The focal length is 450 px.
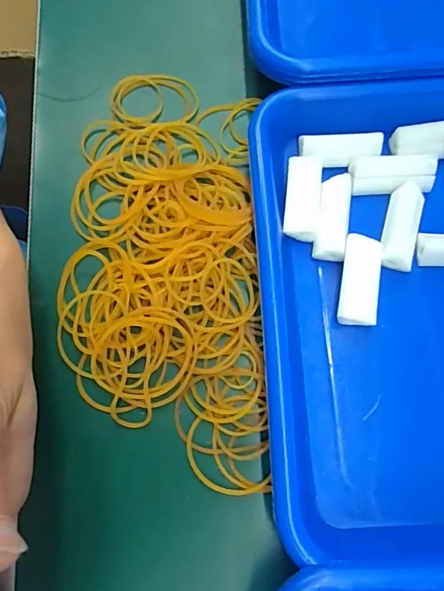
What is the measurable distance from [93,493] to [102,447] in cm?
2.2

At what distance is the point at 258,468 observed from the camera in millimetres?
217

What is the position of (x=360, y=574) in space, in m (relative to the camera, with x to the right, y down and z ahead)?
(0.055, 0.110, 0.178)

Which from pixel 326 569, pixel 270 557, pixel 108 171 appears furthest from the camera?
pixel 108 171

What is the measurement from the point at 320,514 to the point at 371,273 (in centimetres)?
11.8

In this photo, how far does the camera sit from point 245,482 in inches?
8.48

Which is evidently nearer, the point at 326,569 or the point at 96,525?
the point at 326,569

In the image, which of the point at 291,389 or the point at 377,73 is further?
the point at 377,73

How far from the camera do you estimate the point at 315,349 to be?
9.13 inches

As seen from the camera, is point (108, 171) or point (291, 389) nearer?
point (291, 389)

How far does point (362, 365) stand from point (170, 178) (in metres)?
0.144

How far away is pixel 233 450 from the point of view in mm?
218

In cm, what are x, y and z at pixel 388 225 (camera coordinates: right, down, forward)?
(9.1, -3.8, 24.6)

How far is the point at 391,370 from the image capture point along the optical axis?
0.230m

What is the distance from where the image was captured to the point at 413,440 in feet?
0.721

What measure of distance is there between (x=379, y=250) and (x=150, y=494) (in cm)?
17.1

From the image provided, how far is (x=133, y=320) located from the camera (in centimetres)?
22.2

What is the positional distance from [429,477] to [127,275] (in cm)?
17.8

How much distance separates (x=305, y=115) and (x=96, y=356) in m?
0.177

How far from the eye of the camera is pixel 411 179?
0.819ft

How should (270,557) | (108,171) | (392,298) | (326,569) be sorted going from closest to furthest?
(326,569)
(270,557)
(392,298)
(108,171)

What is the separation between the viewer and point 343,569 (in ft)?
0.586

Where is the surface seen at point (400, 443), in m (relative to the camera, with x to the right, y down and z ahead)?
(0.087, 0.072, 0.219)
